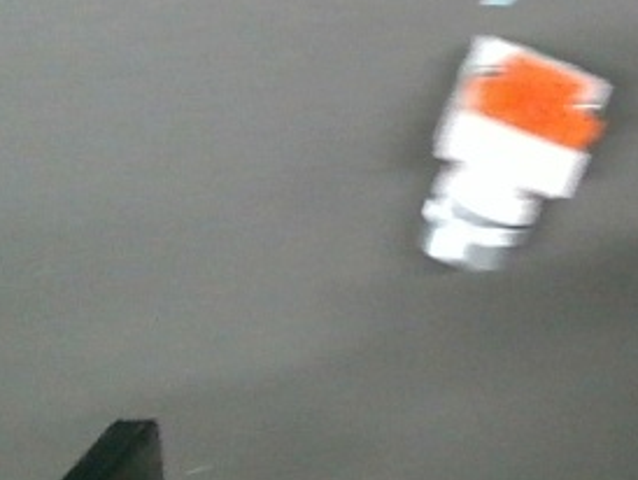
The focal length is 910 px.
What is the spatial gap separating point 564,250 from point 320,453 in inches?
4.23

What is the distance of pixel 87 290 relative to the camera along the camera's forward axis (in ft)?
1.009

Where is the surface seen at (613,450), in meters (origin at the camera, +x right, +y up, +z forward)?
(0.100, -0.072, 0.304)

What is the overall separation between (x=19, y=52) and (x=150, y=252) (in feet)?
0.236

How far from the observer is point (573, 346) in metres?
0.294

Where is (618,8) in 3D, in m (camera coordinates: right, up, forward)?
(0.089, 0.069, 0.256)

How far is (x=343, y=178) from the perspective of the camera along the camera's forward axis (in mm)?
285

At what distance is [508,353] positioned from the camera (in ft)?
0.976

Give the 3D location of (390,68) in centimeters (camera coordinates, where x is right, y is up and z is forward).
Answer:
(2.1, 5.2, 27.1)

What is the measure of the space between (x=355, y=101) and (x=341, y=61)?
13mm

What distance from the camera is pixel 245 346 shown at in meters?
0.307

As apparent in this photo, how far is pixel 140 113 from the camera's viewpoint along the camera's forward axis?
0.286 m

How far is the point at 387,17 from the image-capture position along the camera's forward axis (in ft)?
0.874

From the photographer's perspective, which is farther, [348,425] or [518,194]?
[348,425]

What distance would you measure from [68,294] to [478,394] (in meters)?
0.136

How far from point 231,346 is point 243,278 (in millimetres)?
24

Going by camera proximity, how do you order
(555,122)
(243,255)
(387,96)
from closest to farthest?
1. (555,122)
2. (387,96)
3. (243,255)

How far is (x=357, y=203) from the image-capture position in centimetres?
28.7

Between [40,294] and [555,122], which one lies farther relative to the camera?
[40,294]

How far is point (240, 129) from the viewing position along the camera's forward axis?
0.930 feet

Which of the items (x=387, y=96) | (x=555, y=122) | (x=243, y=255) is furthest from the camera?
(x=243, y=255)

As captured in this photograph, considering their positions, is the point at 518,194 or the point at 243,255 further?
the point at 243,255

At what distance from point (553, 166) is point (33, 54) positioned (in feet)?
0.518
